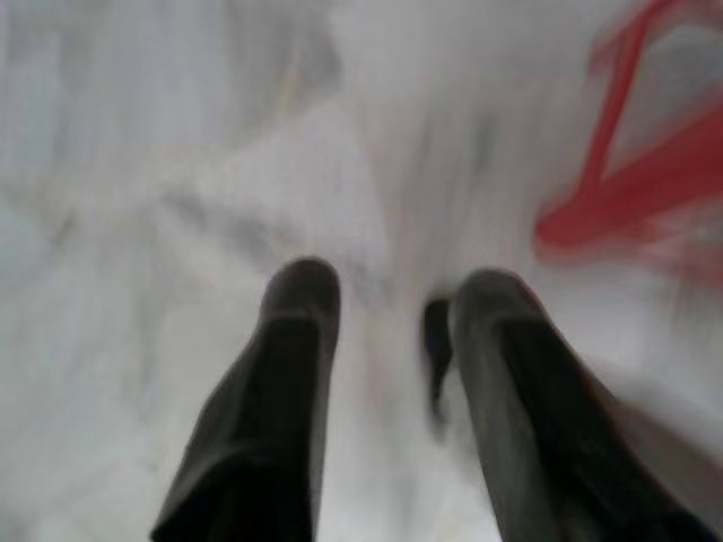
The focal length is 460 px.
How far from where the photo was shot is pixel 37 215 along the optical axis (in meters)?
0.75

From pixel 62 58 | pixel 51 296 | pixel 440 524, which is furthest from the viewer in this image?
pixel 62 58

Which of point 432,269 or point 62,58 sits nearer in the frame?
point 432,269

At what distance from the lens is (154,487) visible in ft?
2.20

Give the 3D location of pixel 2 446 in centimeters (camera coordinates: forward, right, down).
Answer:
(71.0, -56.3, 27.9)

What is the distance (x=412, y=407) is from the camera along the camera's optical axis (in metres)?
0.65

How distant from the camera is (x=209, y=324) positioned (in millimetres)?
679

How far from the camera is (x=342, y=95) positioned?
0.70 meters

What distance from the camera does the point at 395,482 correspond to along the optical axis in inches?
25.19

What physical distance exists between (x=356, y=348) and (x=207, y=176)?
0.35 m

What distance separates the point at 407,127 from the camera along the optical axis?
0.69 meters

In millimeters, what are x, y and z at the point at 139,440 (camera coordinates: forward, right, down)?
(677, -335, 258)

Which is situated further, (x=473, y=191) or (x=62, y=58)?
(x=62, y=58)

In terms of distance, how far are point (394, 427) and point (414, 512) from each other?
119 mm

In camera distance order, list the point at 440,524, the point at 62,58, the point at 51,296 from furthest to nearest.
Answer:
1. the point at 62,58
2. the point at 51,296
3. the point at 440,524

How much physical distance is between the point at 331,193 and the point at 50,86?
0.57 metres

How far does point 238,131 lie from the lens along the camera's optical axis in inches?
27.89

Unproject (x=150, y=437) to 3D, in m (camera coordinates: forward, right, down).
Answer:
(0.675, -0.317, 0.252)

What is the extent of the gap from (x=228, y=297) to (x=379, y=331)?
22.8 centimetres

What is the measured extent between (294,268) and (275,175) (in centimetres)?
62.1

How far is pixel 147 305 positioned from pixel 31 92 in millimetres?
474

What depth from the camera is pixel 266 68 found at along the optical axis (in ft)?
2.35
